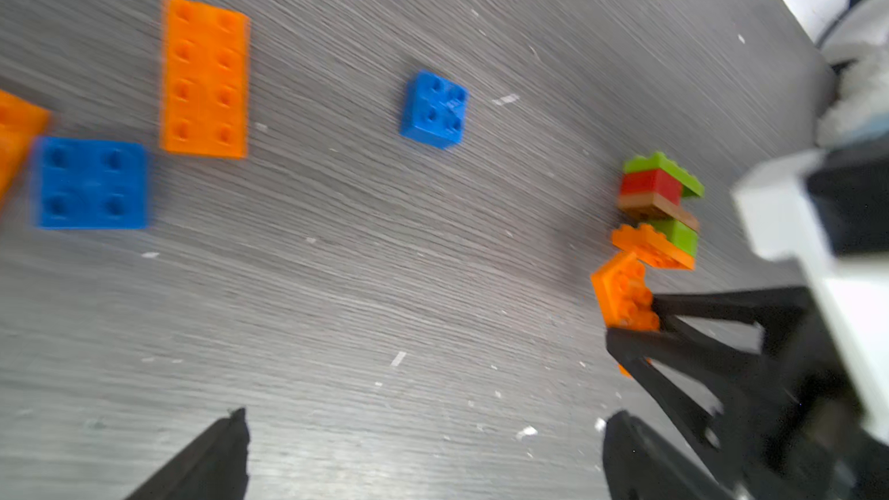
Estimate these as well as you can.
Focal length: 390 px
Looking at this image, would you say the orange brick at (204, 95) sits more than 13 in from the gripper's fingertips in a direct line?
no
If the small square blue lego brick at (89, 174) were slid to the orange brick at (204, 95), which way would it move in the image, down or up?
up
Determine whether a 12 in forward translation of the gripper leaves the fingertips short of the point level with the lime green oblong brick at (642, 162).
no
